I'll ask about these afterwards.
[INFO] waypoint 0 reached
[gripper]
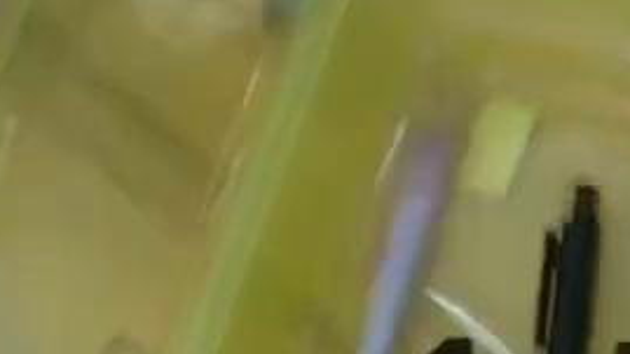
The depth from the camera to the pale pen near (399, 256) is 206 millimetres.
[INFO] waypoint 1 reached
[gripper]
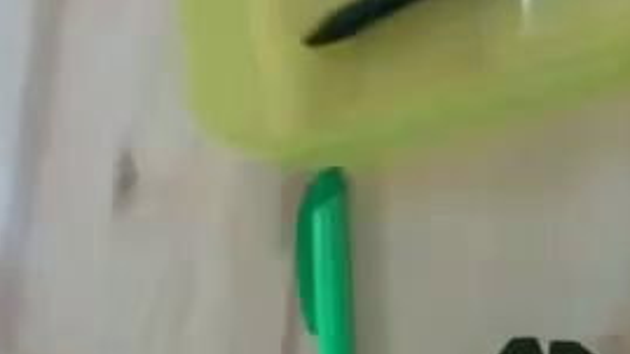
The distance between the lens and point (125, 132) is 298 millimetres.
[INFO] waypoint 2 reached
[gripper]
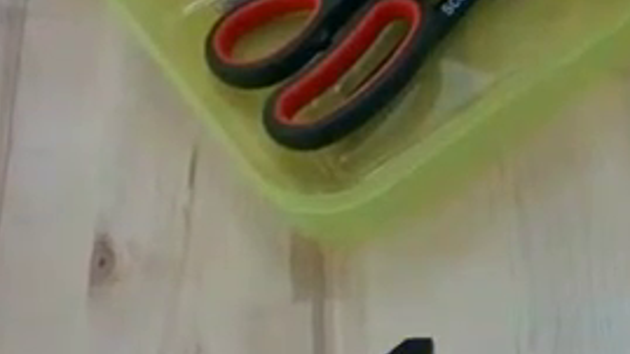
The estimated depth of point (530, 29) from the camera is 280 millimetres.
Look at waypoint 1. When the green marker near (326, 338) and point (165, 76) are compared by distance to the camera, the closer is the green marker near (326, 338).
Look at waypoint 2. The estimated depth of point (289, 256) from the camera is 255 millimetres.
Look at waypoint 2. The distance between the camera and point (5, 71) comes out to 310 millimetres.
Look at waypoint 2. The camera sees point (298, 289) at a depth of 248 millimetres.
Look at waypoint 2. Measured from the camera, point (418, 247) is 248 millimetres away.
